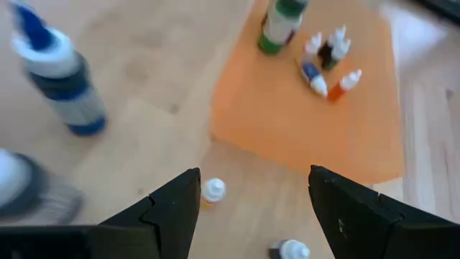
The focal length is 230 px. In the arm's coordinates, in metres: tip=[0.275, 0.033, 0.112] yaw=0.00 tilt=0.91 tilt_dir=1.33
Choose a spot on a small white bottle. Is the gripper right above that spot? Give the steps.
Small white bottle: at (213, 189)
Where the gripper would land: (204, 216)
Gap right in the image: about -0.003 m
Gap up in the image: about 0.013 m
Image right, in the arm's axes = (cos(yaw), sin(yaw)) = (cos(0.00), sin(0.00)) = (1.000, 0.000)
Image up, in the arm's axes = (-sin(yaw), cos(yaw)) = (0.000, 1.000)
Move = gap right * image right + gap up * image up = -0.003 * (1.000, 0.000) + 0.013 * (0.000, 1.000) = (-0.003, 0.013) m
Goal = tip + move = (0.275, 0.033) + (-0.003, 0.013) = (0.272, 0.046) m
Distance to move = sqrt((-0.003)^2 + 0.013^2) = 0.013 m
Lined up (within 0.02 m)? 0.013 < 0.02, so yes
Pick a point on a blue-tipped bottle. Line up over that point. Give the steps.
Blue-tipped bottle: at (54, 64)
Where the gripper would land: (204, 216)
Gap right in the image: about -0.111 m
Gap up in the image: about 0.064 m
Image right, in the arm's axes = (cos(yaw), sin(yaw)) = (cos(0.00), sin(0.00)) = (1.000, 0.000)
Image up, in the arm's axes = (-sin(yaw), cos(yaw)) = (0.000, 1.000)
Move = gap right * image right + gap up * image up = -0.111 * (1.000, 0.000) + 0.064 * (0.000, 1.000) = (-0.111, 0.064) m
Goal = tip + move = (0.275, 0.033) + (-0.111, 0.064) = (0.164, 0.097) m
Distance to move = sqrt((-0.111)^2 + 0.064^2) = 0.128 m
Lined up before the move (within 0.02 m)? 0.128 >= 0.02, so no
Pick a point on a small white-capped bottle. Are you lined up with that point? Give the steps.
Small white-capped bottle: at (347, 83)
Where the gripper would land: (204, 216)
Gap right in the image: about 0.160 m
Gap up in the image: about 0.157 m
Image right, in the arm's axes = (cos(yaw), sin(yaw)) = (cos(0.00), sin(0.00)) = (1.000, 0.000)
Image up, in the arm's axes = (-sin(yaw), cos(yaw)) = (0.000, 1.000)
Move = gap right * image right + gap up * image up = 0.160 * (1.000, 0.000) + 0.157 * (0.000, 1.000) = (0.160, 0.157) m
Goal = tip + move = (0.275, 0.033) + (0.160, 0.157) = (0.435, 0.190) m
Distance to move = sqrt(0.160^2 + 0.157^2) = 0.224 m
Lined up (within 0.02 m)? 0.224 >= 0.02, so no
